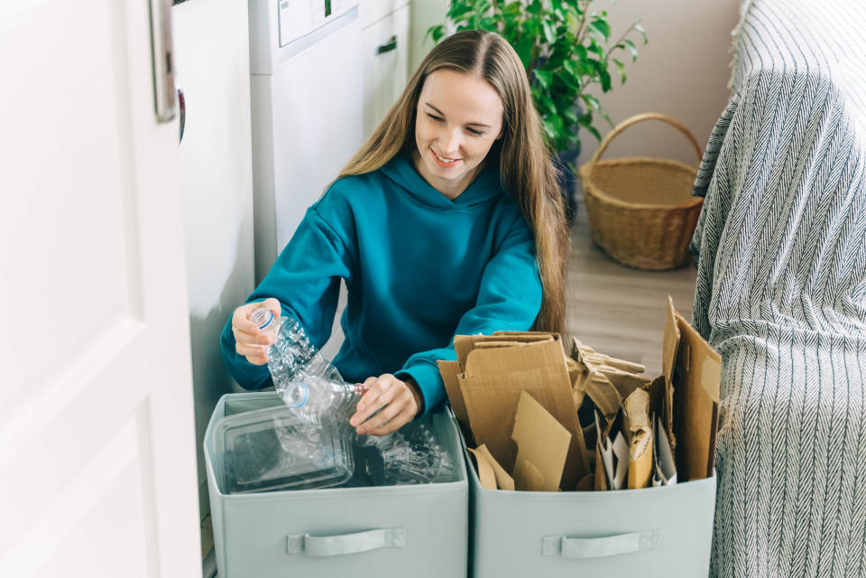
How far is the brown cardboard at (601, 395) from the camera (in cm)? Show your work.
Opposite edges: (588, 374), (618, 412)
Physical span: about 7.1 cm
Span in pixels = sqrt((618 - 588)^2 + (412 - 374)^2) = 48 px
Focal length: about 910 px
Depth = focal length * physical span / span in pixels = 910 * 7.1 / 48 = 134.6 cm
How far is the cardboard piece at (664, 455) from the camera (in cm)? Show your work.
Opposite edges: (658, 416), (658, 486)
Physical span: about 9.8 cm
Span in pixels = 486 - 416 = 70 px
Depth = focal length * physical span / span in pixels = 910 * 9.8 / 70 = 127.4 cm
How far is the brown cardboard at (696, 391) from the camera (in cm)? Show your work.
Opposite edges: (678, 313), (678, 482)
Physical span: about 23.6 cm
Span in pixels = 482 - 313 = 169 px
Depth = focal length * physical span / span in pixels = 910 * 23.6 / 169 = 127.1 cm
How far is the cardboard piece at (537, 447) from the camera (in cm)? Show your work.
Opposite edges: (533, 397), (516, 489)
Physical span: about 12.6 cm
Span in pixels = sqrt((533 - 516)^2 + (489 - 397)^2) = 94 px
Depth = focal length * physical span / span in pixels = 910 * 12.6 / 94 = 122.0 cm
